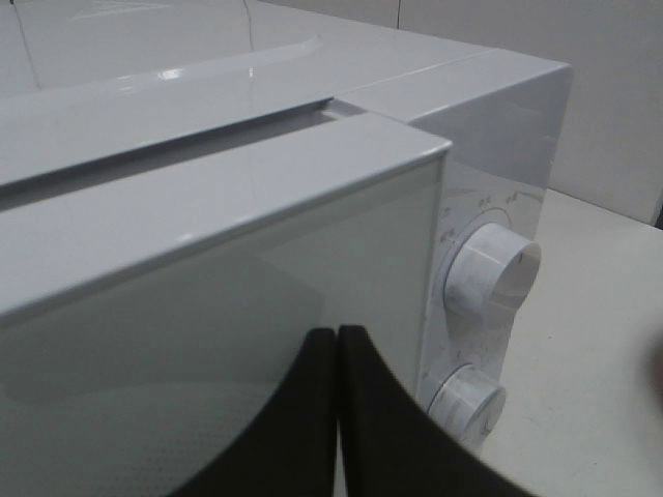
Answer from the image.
How far into the scene is the point at <559, 32>, counting from the camera? A rough figure will do. 56 centimetres
How far into the scene is the point at <612, 205>, counting from the camera? A rough figure will do. 59 centimetres
How far into the scene is the point at <44, 281>, counting from the camera? A rough figure will do. 8 centimetres
